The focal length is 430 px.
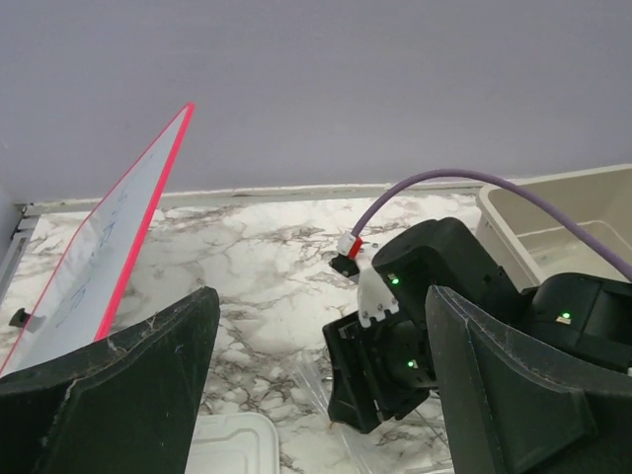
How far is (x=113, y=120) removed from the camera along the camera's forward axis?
632 millimetres

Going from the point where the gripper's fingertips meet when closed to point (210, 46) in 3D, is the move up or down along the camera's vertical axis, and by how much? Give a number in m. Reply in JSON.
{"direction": "up", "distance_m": 0.269}

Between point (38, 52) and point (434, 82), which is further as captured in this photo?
point (434, 82)

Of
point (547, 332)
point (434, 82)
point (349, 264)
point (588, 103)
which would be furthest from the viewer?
point (588, 103)

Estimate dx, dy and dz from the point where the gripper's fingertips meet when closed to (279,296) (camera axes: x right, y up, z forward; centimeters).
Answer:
(-5.2, -6.2, 44.8)

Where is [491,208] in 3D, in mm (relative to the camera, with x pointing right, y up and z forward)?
(217, 35, 515)

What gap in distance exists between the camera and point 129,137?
655 mm

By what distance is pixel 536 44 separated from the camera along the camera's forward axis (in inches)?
24.04

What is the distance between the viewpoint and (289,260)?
0.642 m

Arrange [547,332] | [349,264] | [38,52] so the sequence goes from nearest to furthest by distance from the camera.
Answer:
[547,332]
[349,264]
[38,52]

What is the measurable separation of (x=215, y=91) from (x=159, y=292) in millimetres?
291

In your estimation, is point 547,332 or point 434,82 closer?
point 547,332

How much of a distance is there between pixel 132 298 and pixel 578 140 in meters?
0.795

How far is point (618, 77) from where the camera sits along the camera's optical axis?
66.7 cm

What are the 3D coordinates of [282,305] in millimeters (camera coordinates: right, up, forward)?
(-44, -94, 586)

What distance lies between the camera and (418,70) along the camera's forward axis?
24.53 inches

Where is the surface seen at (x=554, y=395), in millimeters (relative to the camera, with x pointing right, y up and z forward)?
(36, -24, 61)

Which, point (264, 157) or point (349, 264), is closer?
point (349, 264)

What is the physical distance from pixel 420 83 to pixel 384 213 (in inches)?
8.35

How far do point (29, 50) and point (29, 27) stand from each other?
0.031 meters

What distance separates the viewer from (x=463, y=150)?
29.34 inches

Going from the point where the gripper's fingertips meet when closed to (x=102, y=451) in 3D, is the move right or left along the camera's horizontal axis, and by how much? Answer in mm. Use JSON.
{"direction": "left", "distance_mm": 41}

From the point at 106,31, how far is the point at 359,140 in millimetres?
380

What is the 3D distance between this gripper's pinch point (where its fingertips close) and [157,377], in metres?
0.064

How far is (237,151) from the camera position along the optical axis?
69.4cm

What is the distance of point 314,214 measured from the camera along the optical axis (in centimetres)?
70.8

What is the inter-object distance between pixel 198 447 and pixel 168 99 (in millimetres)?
453
